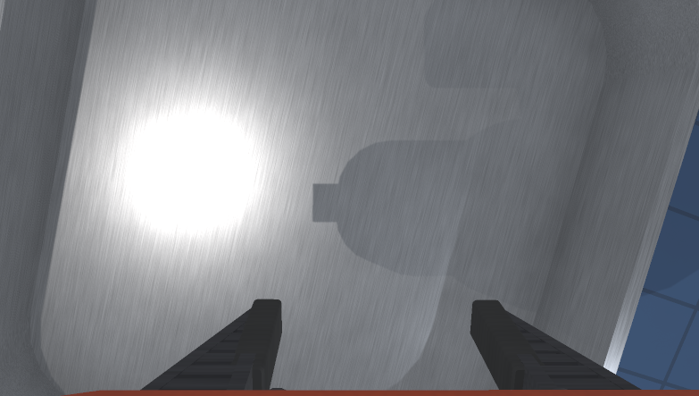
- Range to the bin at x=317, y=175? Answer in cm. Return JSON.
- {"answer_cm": 28.3}
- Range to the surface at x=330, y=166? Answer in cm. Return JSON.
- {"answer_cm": 28.3}
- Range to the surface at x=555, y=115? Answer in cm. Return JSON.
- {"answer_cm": 29.4}
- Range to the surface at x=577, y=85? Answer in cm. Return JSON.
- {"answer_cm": 29.3}
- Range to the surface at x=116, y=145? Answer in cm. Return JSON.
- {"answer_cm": 26.8}
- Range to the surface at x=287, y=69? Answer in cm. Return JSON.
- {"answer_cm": 27.3}
